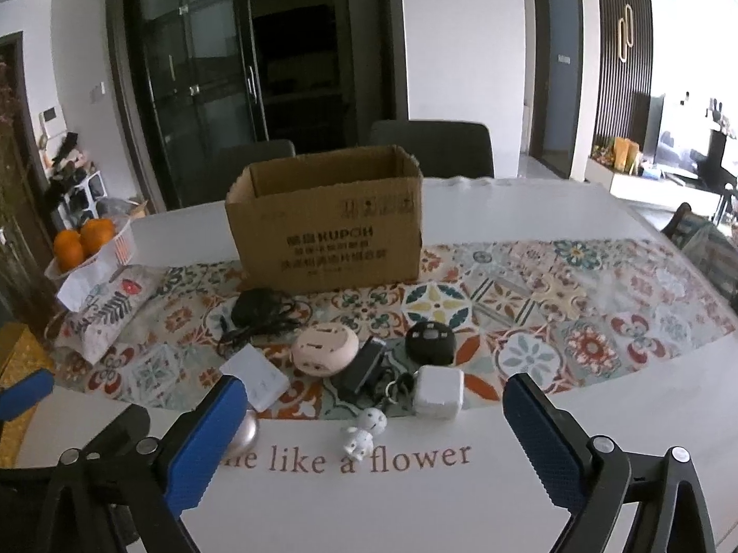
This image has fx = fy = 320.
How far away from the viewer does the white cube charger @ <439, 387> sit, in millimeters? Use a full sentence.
Looking through the camera, the white cube charger @ <439, 387> is about 276 millimeters away.
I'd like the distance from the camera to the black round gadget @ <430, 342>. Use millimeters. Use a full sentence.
Relative to the camera, the black round gadget @ <430, 342> sits at a depth of 322 millimeters.
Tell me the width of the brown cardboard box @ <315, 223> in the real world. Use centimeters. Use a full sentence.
The brown cardboard box @ <315, 223> measures 22.5 centimeters across.
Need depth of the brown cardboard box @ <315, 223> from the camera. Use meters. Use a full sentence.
Measured from the camera, the brown cardboard box @ <315, 223> is 0.359 meters away.
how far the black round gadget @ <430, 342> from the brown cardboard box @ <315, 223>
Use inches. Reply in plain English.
Straight-line distance, the black round gadget @ <430, 342> to the brown cardboard box @ <315, 223>: 7.3 inches.
